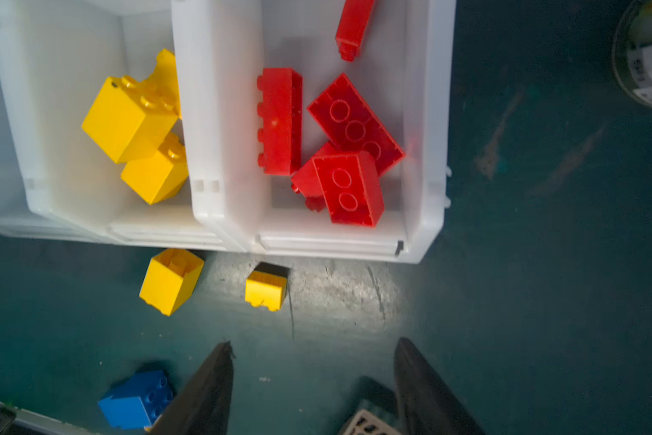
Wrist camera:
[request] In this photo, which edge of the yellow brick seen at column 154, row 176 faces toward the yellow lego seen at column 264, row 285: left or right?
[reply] right
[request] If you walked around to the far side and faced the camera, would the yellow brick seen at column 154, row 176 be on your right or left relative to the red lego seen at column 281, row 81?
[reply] right
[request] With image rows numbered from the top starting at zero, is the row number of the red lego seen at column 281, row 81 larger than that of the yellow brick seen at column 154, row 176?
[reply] no
